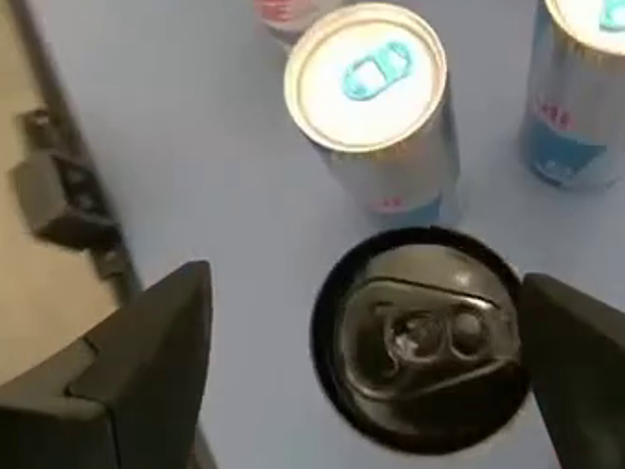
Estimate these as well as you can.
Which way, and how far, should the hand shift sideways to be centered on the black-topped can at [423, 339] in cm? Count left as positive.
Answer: -1.4
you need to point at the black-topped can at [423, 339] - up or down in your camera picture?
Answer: down
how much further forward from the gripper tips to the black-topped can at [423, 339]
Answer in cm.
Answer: 2.3
